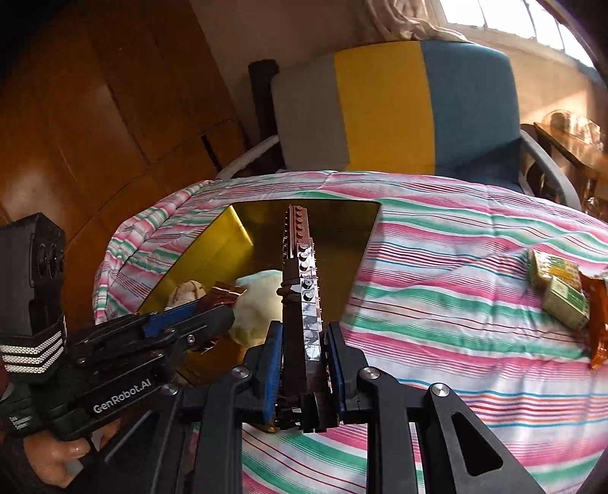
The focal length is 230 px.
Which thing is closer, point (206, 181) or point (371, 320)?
point (371, 320)

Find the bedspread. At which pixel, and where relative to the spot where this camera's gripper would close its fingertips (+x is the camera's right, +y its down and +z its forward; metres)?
(456, 266), offset (0.183, -0.037, 0.109)

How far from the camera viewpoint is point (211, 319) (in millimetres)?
142

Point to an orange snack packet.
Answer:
(599, 327)

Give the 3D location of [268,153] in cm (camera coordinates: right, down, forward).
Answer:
(-20.3, -65.7, 123.5)

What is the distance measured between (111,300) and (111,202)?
0.700 m

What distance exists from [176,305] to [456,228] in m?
0.398

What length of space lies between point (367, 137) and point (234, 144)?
3.176 feet

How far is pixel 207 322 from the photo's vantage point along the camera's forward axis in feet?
0.452

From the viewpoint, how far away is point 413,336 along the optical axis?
203 mm

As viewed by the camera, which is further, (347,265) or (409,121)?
(409,121)

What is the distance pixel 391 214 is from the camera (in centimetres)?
33.4

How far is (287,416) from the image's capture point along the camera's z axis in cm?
8.6

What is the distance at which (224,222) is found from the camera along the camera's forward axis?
399 millimetres

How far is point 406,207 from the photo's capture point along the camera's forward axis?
0.335m

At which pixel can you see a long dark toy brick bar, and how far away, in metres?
(304, 274), 0.136 metres

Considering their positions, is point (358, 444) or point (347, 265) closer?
point (358, 444)

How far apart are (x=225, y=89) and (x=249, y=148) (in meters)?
0.503

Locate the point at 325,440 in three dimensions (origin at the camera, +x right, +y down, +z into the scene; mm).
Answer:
(18, 145, 157)

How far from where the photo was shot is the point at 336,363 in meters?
0.086
